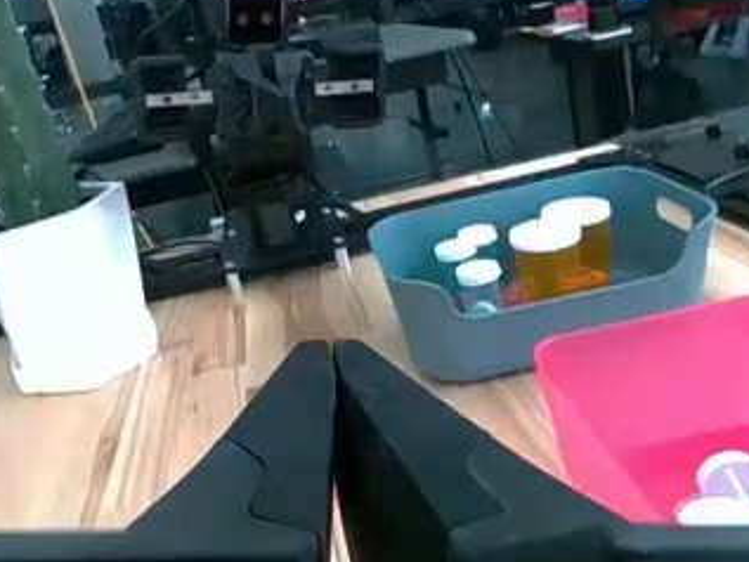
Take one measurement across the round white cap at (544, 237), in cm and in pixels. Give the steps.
Physical span ~ 4.5 cm
Opposite edges: (509, 237), (580, 237)
Span in the image = 580 - 509 = 71 px
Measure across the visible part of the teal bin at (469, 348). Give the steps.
Physical span ~ 19.1 cm
Opposite edges: (395, 308), (711, 229)
Span in the image = sqrt((711 - 395)**2 + (308 - 229)**2) = 326 px
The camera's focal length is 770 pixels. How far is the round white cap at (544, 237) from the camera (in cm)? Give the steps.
Distance = focal length * physical span / span in the image = 770 * 4.5 / 71 = 48.8 cm
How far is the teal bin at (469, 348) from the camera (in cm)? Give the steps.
Distance = focal length * physical span / span in the image = 770 * 19.1 / 326 = 45.1 cm
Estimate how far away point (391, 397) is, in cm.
8.5
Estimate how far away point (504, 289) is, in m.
0.558
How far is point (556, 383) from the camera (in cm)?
36.4
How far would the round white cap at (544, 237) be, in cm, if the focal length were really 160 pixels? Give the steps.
Distance = focal length * physical span / span in the image = 160 * 4.5 / 71 = 10.1 cm
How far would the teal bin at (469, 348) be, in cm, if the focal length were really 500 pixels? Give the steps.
Distance = focal length * physical span / span in the image = 500 * 19.1 / 326 = 29.3 cm
